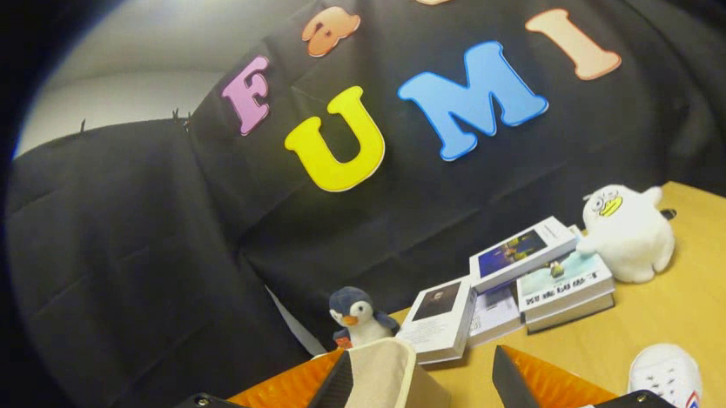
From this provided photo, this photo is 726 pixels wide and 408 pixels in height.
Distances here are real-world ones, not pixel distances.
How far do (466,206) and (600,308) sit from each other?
0.515 m

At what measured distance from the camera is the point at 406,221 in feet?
2.883

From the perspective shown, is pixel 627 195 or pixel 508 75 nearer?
pixel 627 195

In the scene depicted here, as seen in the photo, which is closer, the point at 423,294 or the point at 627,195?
the point at 627,195

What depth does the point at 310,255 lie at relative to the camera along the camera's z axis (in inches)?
42.07

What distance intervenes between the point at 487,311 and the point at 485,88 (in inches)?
26.04

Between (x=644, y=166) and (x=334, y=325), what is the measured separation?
131.1 cm

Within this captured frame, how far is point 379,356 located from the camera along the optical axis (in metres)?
0.357

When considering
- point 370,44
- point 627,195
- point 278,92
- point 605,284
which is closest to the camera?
point 605,284

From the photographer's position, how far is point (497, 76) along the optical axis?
0.661m

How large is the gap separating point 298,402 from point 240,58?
1402 millimetres

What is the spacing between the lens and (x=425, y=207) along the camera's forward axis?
842mm

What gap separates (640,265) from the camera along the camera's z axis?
28.4 centimetres

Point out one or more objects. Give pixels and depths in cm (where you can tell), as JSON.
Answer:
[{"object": "penguin", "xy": [358, 316], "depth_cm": 59.1}, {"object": "white plush", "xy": [630, 231], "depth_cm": 30.3}, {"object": "shoe", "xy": [668, 374]}]

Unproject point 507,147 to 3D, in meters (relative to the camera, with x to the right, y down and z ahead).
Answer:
(0.384, -0.190, 0.696)

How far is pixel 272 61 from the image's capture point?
38.22 inches

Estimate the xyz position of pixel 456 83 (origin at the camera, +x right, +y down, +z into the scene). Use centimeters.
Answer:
(24.2, -40.4, 71.7)

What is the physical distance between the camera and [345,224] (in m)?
0.974
